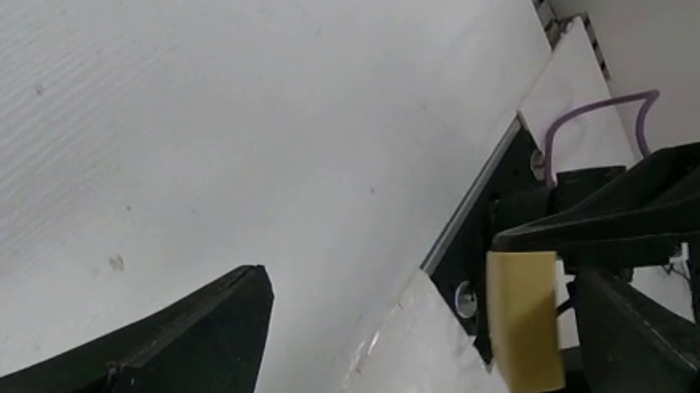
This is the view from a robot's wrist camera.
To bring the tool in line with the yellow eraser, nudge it right.
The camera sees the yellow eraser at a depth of 14.2 cm.
